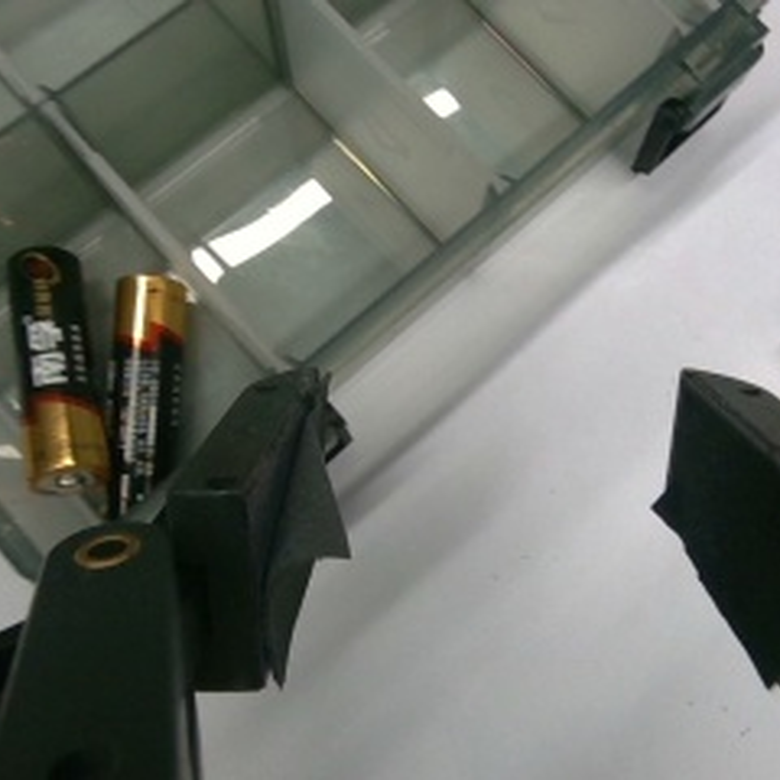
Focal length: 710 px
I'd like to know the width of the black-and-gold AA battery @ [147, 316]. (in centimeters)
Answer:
1.3cm.
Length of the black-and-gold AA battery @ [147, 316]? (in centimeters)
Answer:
4.4cm.
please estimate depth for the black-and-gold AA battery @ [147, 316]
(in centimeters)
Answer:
13.9cm.
